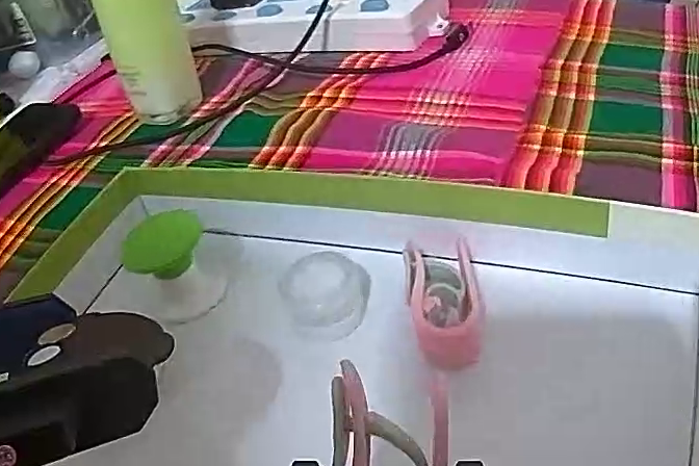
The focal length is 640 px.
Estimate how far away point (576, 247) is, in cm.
20.8
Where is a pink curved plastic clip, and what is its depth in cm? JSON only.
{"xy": [444, 296], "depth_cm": 20.1}
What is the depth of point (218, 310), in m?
0.240
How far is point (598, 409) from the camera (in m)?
0.182
